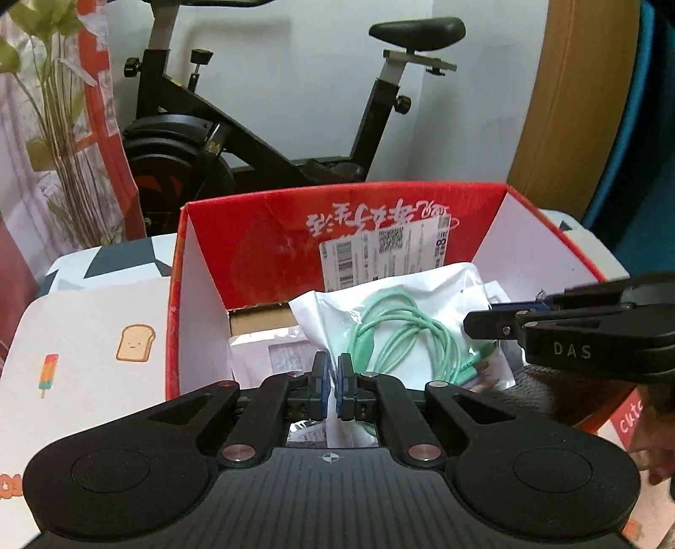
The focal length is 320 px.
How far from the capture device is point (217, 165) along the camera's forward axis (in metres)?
0.720

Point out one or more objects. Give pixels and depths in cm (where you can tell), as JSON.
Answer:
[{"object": "open red cardboard box", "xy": [262, 237], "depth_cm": 23.9}, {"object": "exercise bike", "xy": [242, 139], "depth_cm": 71.8}, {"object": "coiled mint-green cable", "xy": [405, 321]}, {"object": "blue curtain", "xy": [650, 127]}]

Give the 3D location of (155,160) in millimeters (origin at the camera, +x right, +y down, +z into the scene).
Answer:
(-445, -311, 658)

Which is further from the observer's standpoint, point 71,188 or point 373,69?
point 373,69

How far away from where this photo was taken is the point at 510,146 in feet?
2.009

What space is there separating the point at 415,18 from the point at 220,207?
106.0cm

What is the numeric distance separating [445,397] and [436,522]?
4.8 centimetres

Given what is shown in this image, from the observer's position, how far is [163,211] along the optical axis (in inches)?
30.04

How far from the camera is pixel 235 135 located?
706mm

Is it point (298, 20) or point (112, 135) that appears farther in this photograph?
point (298, 20)

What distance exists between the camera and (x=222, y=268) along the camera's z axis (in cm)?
24.8

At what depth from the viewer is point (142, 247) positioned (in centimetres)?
37.2

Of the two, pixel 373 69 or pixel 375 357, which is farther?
pixel 373 69

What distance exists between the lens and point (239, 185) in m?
0.811

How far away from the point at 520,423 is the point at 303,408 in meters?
0.063

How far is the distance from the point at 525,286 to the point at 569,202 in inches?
24.40

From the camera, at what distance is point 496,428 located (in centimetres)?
6.2

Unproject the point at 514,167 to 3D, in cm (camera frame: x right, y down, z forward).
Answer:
(42.7, -27.3, 61.2)
